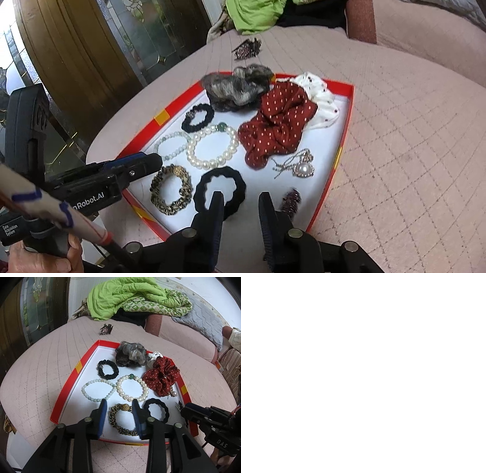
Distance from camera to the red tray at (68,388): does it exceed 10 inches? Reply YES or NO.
NO
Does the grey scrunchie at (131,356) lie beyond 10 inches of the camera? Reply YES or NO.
NO
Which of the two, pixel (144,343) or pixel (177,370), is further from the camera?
pixel (144,343)
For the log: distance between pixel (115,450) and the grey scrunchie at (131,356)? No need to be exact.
approximately 7 inches
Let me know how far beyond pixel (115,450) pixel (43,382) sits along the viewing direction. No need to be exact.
approximately 2 inches
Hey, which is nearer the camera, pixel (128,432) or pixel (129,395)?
pixel (128,432)
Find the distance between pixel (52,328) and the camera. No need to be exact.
approximately 26 inches
